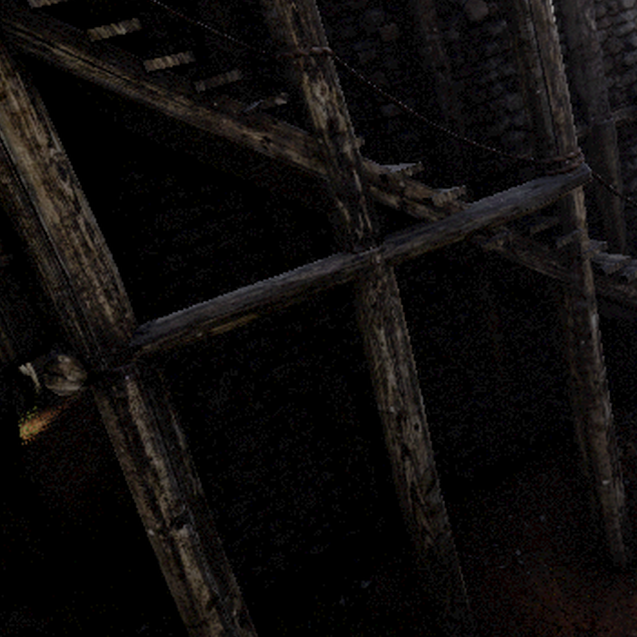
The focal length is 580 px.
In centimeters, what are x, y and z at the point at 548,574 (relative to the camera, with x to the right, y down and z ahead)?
(304, 338, 754)

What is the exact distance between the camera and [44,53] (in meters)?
4.08

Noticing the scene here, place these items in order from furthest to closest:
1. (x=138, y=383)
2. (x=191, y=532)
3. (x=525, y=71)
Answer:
(x=525, y=71)
(x=191, y=532)
(x=138, y=383)

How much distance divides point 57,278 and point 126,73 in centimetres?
157

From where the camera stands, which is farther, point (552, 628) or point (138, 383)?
point (552, 628)

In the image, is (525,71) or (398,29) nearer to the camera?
(525,71)

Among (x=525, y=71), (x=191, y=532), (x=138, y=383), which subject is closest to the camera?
(x=138, y=383)

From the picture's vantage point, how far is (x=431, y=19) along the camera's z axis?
724cm

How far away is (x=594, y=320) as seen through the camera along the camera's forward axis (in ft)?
20.7

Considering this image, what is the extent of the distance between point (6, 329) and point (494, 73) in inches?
265

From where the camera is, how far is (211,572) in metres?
5.12

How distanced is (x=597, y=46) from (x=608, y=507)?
618 centimetres

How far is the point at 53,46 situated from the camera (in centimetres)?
409

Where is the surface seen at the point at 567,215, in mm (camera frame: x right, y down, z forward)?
(2529, -1039, 5926)

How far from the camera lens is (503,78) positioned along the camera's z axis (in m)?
7.92

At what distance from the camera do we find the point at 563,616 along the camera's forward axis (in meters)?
6.99

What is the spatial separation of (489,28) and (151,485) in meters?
6.97

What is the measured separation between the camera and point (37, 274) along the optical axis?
4.31m

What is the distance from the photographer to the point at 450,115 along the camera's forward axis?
760cm

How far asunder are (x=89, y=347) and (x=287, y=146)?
7.32 ft

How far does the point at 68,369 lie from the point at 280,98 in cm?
262

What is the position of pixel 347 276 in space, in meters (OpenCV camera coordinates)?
(0.26, -0.36, 5.11)
